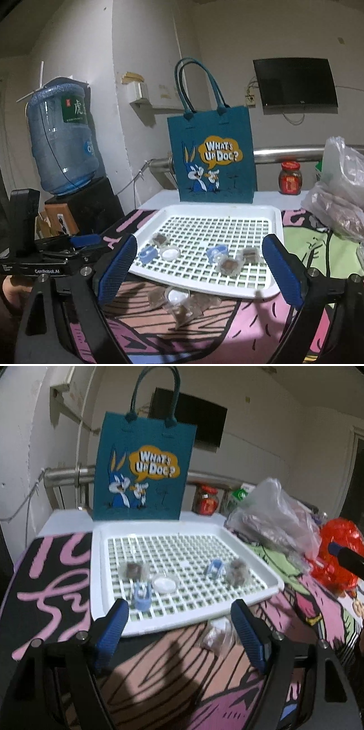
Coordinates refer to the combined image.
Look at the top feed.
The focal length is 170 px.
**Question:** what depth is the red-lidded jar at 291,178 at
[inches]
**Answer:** 17.9 inches

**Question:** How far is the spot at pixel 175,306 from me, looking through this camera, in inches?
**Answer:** 8.0 inches

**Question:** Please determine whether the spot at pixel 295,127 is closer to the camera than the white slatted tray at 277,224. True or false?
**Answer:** false

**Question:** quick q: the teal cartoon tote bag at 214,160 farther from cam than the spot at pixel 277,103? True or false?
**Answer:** false

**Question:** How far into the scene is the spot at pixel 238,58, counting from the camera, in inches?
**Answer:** 49.9 inches

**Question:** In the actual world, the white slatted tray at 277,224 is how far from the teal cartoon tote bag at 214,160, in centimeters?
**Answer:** 29.0 centimeters

